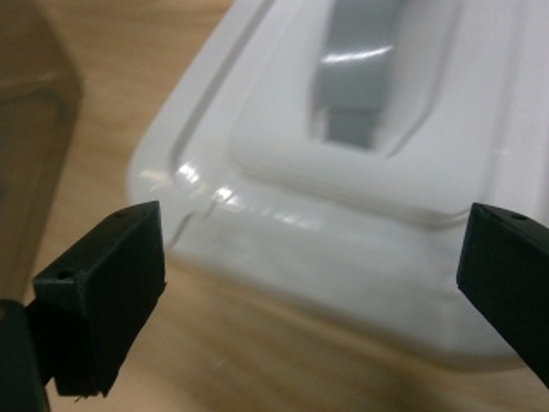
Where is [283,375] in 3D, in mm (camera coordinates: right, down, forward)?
(3, 52, 115)

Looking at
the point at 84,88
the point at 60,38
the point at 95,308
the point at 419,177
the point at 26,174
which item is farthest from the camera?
the point at 60,38

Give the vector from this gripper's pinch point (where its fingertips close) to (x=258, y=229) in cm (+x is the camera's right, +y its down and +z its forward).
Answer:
(-1.4, 0.2, 1.9)

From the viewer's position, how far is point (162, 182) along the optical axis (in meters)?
0.143

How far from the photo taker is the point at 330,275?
124mm

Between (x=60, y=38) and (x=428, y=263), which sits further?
(x=60, y=38)

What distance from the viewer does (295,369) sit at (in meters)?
0.116

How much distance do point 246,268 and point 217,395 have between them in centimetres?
4.0

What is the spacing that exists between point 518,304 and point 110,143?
0.167 metres

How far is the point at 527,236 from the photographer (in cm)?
7.1

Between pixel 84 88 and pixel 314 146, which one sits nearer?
pixel 314 146

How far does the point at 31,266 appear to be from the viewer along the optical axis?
14.6cm

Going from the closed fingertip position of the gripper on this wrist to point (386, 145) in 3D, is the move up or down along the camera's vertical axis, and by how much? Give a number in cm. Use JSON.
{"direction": "up", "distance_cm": 3.1}

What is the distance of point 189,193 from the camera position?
0.457ft

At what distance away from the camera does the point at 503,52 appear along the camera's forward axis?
0.169m

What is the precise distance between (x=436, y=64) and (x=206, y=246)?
0.433ft

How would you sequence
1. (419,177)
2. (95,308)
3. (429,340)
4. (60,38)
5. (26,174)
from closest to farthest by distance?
(95,308) < (429,340) < (419,177) < (26,174) < (60,38)

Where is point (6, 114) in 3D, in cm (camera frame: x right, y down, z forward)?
(-14.0, -4.8, 19.3)

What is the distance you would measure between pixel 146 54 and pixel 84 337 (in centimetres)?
17.9

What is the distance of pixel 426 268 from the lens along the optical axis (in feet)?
0.412

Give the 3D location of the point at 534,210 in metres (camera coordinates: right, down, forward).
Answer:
(0.091, 0.002, 0.130)

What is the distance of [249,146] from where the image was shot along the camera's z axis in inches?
5.97

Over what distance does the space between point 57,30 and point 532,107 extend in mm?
258

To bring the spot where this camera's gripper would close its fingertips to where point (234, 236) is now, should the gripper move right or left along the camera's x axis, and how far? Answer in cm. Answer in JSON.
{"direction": "left", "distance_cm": 2.3}

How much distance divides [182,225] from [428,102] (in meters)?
0.115

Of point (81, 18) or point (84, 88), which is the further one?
point (81, 18)

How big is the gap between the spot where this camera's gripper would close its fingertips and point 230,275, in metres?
0.035
